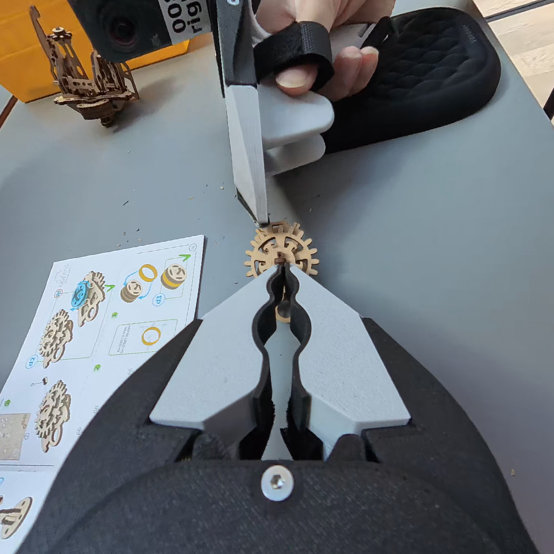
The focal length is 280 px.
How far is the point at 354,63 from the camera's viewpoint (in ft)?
0.558

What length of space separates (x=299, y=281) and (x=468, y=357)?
0.309ft

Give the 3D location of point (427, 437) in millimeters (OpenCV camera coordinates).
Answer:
(33, 36, 58)

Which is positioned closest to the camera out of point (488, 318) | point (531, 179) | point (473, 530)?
point (473, 530)

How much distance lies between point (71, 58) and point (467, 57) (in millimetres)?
346

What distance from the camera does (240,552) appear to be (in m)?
0.040

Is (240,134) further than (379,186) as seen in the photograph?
No

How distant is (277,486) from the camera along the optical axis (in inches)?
2.00

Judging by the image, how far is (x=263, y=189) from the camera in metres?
0.145

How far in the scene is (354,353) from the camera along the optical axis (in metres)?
0.080

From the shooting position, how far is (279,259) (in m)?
0.155

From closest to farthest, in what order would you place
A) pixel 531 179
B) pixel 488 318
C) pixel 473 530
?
pixel 473 530
pixel 488 318
pixel 531 179

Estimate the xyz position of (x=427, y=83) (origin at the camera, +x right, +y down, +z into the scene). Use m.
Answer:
(0.106, -0.134, 0.197)

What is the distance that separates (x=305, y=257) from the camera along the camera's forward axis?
0.158 metres

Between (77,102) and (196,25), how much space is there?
185 millimetres

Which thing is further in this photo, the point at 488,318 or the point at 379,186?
the point at 379,186

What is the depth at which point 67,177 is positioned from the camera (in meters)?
0.304

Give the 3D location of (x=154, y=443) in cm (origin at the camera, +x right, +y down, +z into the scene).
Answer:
(-2.7, 3.7, 5.9)

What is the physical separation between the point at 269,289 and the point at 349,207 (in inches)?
4.27

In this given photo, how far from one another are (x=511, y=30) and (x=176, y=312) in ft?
6.544

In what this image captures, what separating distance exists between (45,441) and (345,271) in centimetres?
21.2

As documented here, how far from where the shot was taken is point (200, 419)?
0.063 m

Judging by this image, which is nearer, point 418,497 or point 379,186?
point 418,497
